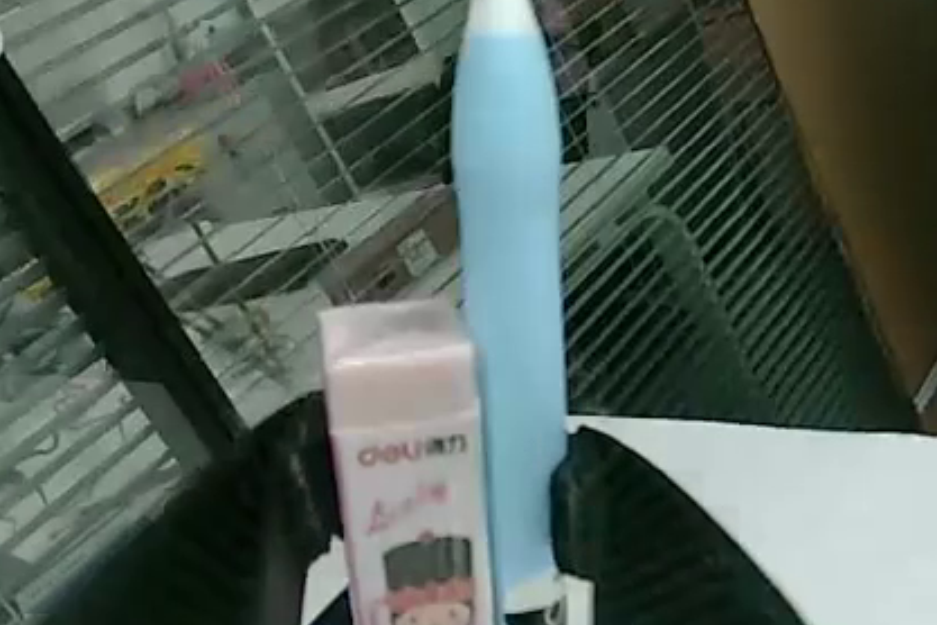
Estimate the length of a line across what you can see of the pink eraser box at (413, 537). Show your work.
Actual span ≈ 1.8 cm
Edge pixels: (344, 544), (485, 531)
Span in pixels = √((485 − 344)² + (544 − 531)²) = 142 px
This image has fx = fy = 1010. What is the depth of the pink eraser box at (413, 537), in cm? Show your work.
Distance = focal length × actual span / span in pixels = 1010 × 1.8 / 142 = 12.8 cm
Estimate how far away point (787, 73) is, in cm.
112.1
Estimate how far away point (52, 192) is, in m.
0.647
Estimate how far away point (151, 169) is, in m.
0.707
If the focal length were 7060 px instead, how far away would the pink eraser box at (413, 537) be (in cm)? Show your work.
Distance = focal length × actual span / span in pixels = 7060 × 1.8 / 142 = 89.5 cm
